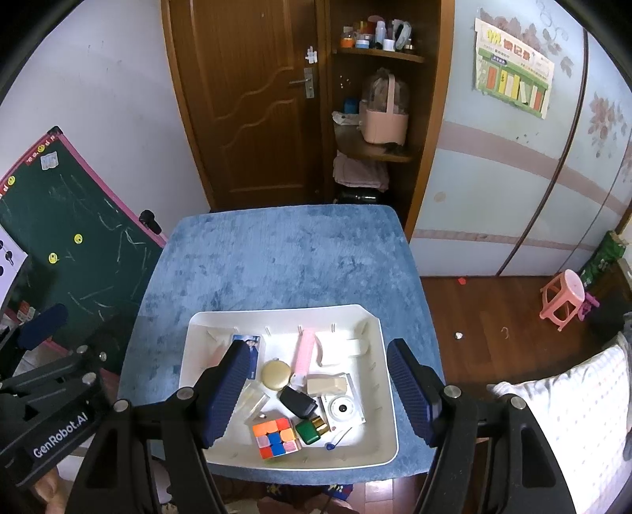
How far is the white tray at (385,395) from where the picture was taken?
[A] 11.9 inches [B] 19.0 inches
A
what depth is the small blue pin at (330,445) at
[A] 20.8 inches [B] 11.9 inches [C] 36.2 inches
B
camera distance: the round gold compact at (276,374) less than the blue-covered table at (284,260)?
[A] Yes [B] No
A
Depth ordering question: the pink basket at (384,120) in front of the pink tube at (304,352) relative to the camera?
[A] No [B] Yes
A
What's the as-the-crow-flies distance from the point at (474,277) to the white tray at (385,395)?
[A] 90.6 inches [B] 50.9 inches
B
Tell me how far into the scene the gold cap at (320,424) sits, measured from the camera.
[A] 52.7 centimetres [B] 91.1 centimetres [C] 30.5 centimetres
C
